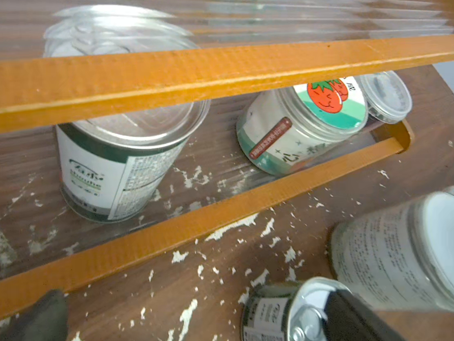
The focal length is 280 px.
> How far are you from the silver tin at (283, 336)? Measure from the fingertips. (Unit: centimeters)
Around 11.8 cm.
